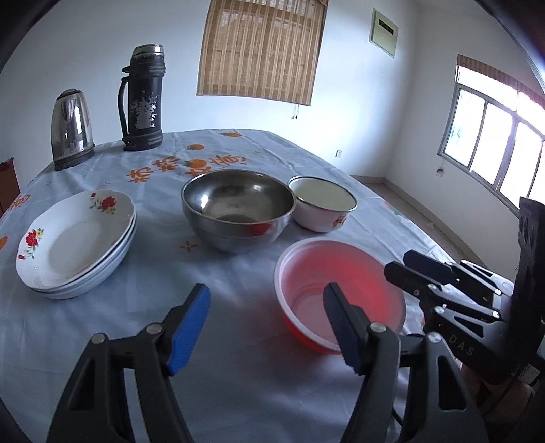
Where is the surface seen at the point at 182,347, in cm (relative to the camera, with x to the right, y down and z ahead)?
(-3.4, 4.7, 7.1)

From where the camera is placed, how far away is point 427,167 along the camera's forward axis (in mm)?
2293

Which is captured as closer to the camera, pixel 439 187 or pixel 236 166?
pixel 236 166

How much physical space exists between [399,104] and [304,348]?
11.471 ft

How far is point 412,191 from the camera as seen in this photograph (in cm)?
261.6

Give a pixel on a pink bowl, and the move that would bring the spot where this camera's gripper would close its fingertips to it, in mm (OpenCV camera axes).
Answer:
(366, 284), offset (99, 16, 53)

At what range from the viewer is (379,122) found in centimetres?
232.2

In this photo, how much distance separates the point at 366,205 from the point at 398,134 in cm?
325.3

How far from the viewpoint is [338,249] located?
19.4 centimetres

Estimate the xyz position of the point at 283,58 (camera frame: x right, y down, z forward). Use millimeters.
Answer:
(163, -1679, 1477)

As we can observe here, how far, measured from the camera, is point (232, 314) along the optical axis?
0.17 meters

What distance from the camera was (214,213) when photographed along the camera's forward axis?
0.25m

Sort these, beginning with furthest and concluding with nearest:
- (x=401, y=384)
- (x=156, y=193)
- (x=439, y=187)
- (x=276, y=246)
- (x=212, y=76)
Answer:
(x=439, y=187) > (x=212, y=76) > (x=156, y=193) > (x=276, y=246) > (x=401, y=384)

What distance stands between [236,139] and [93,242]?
0.59 meters

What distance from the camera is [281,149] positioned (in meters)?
0.62

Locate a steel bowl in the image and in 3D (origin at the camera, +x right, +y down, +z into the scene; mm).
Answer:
(237, 209), at (-37, -30, 268)

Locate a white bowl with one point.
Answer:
[322,204]

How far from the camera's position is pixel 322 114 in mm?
2011

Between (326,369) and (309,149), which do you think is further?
(309,149)

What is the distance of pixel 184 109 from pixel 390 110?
270.1 cm

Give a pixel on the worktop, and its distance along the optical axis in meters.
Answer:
(238, 392), 0.118 meters
